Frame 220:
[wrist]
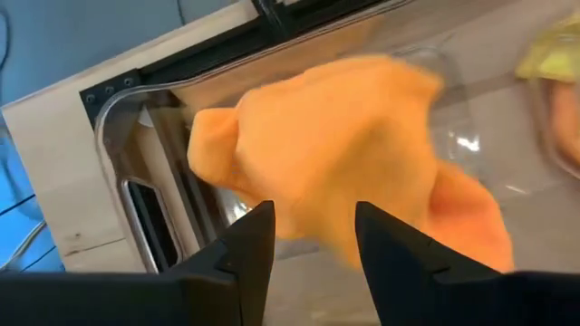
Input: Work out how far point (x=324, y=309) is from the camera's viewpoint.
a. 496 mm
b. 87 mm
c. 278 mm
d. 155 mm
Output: c
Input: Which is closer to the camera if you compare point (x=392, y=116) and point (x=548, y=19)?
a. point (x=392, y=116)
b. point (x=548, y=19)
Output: a
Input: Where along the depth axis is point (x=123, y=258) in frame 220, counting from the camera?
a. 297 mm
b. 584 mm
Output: a
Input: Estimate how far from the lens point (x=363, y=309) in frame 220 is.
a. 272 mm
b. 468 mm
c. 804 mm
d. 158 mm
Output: a
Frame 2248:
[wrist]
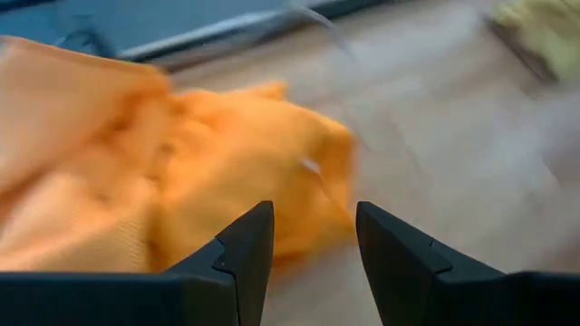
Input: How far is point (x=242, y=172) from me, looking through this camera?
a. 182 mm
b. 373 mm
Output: a
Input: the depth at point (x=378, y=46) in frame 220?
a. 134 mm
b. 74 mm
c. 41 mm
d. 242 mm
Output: d
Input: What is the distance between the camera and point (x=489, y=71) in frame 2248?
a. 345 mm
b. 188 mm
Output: a
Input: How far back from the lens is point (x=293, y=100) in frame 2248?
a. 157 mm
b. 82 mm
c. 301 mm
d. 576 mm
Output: c
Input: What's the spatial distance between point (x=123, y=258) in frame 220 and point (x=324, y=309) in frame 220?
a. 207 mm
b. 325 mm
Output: a
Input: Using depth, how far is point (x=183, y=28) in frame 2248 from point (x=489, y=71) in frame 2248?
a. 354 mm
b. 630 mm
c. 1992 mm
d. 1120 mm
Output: a
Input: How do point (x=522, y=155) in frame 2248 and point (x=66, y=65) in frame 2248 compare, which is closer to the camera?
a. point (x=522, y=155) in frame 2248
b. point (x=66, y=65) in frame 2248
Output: b
